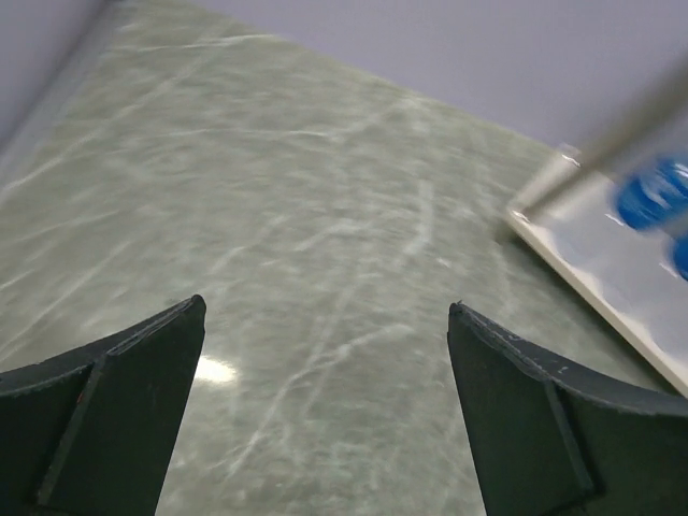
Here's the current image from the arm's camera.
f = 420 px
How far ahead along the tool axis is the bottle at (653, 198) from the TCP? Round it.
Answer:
24 centimeters
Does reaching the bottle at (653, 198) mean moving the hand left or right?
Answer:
right
